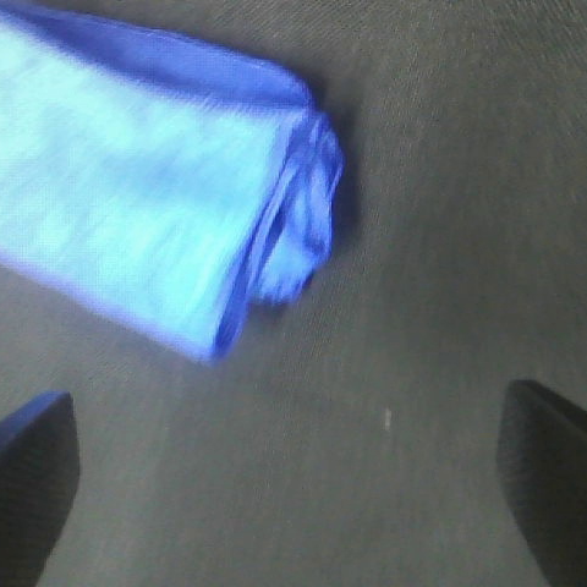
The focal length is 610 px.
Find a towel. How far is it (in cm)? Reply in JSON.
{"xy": [136, 173], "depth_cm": 24.2}
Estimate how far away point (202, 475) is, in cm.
29.2
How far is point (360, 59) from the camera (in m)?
0.25
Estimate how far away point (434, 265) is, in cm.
24.8
